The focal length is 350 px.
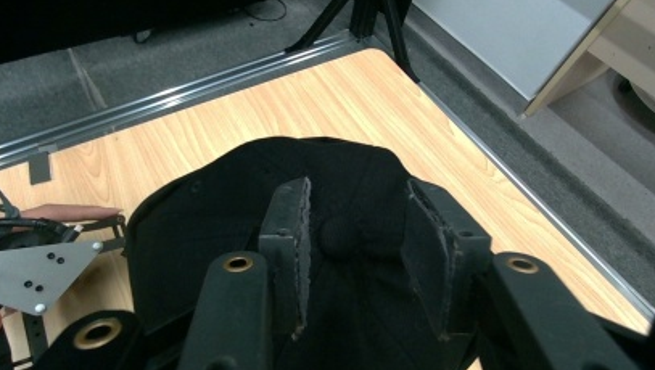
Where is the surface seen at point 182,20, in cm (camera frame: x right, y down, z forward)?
(-58.9, -67.1, 141.4)

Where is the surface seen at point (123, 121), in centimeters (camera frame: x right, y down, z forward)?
(-70.6, -22.0, 120.2)

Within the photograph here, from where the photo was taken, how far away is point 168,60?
4.536 ft

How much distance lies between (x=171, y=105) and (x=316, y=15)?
0.81m

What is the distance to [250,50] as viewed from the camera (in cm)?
146.1

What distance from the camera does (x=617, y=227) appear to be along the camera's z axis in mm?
1192

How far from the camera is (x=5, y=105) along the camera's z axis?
1187 millimetres

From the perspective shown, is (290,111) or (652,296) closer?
(290,111)

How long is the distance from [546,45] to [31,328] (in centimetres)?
151.3

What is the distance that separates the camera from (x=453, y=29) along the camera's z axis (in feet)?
5.00

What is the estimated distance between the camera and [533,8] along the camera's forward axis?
1209 millimetres

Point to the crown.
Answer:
[229,201]

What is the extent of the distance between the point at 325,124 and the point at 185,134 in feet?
0.63

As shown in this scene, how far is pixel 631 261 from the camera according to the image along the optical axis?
1.13 m

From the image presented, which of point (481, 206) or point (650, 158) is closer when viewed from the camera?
point (481, 206)

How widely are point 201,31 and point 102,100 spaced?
20.04 inches

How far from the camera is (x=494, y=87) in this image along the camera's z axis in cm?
146.4
